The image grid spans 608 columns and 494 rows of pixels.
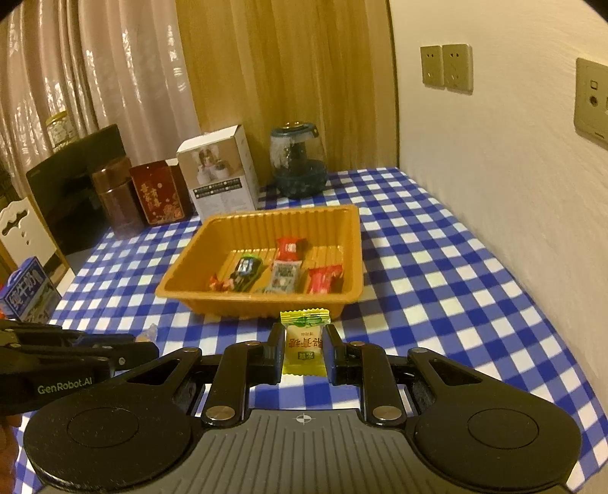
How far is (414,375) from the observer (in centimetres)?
7.8

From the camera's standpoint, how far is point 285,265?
1.374 ft

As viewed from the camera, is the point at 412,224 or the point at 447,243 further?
the point at 412,224

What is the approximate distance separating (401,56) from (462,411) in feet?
2.424

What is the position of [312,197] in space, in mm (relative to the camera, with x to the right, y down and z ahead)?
(20, -149, 637)

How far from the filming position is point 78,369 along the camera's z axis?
0.093 meters

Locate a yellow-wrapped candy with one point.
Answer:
(304,346)

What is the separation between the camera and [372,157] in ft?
2.364

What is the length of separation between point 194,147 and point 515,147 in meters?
0.572

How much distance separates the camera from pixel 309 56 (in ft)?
1.770

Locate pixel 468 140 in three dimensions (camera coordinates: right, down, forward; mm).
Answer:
(287, -214, 403)

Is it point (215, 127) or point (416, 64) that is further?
point (215, 127)

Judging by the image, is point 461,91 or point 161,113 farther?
point 161,113

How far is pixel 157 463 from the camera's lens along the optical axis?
3.7 centimetres

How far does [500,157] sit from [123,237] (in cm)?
82.2

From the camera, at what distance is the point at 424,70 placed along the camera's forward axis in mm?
450

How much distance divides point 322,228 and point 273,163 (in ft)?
0.774

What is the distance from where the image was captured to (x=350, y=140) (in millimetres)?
684
